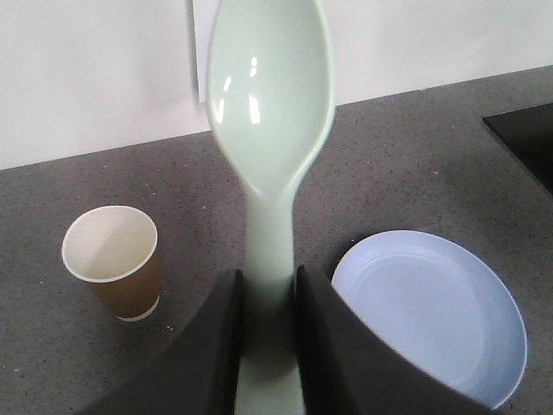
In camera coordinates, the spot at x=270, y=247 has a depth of 0.12 m.
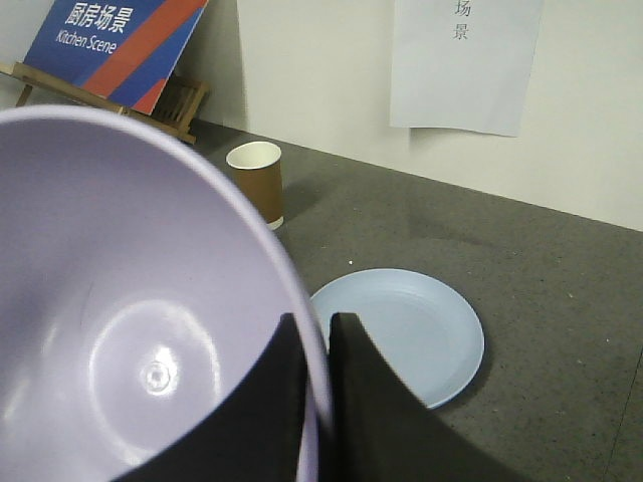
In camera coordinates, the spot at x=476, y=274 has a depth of 0.70 m.
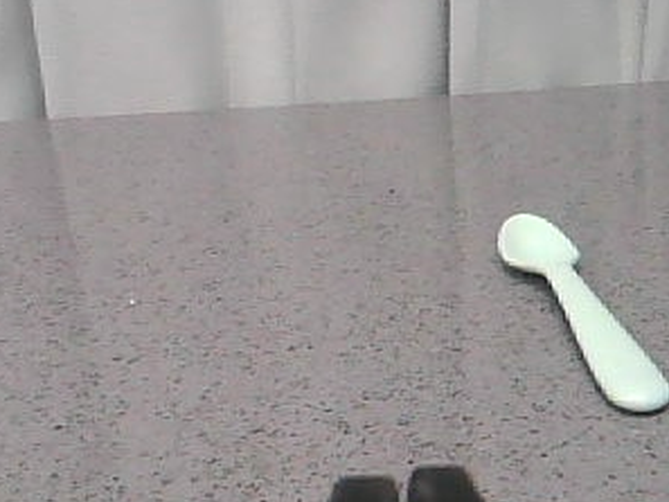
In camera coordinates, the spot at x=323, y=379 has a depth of 0.38 m.
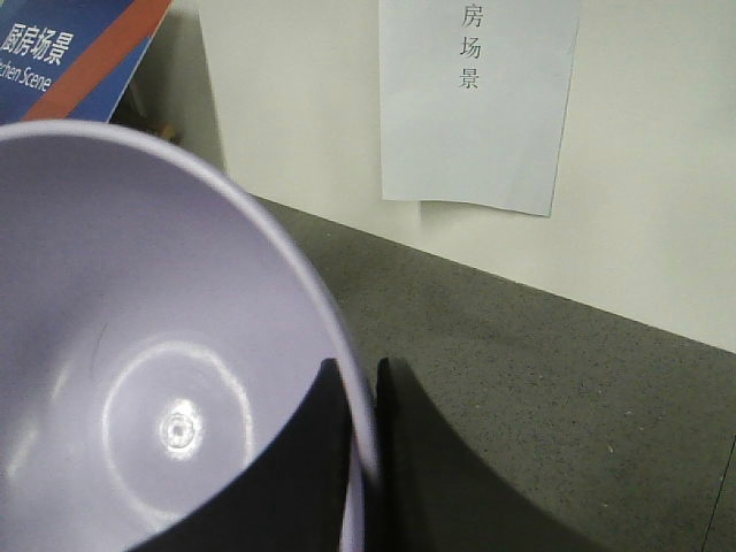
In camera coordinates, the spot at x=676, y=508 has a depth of 0.48 m.
